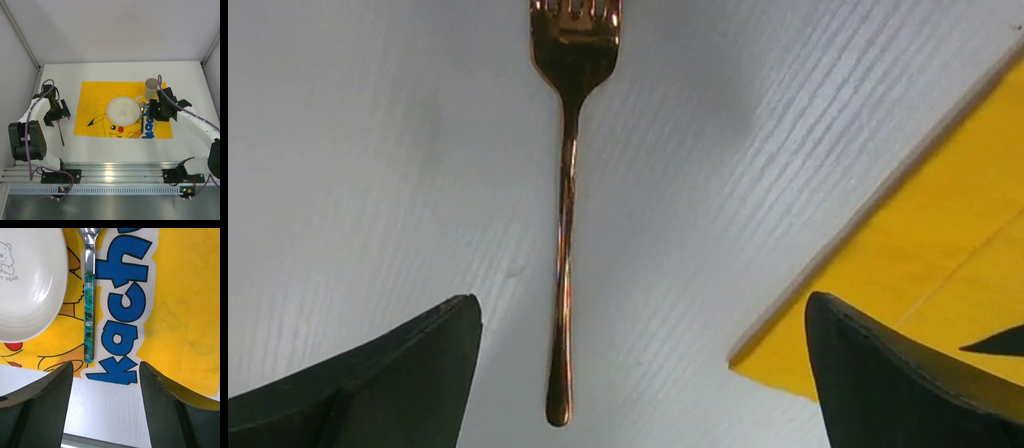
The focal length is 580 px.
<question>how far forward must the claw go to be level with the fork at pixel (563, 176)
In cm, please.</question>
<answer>4.7</answer>
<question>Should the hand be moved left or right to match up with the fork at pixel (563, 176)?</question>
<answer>left</answer>
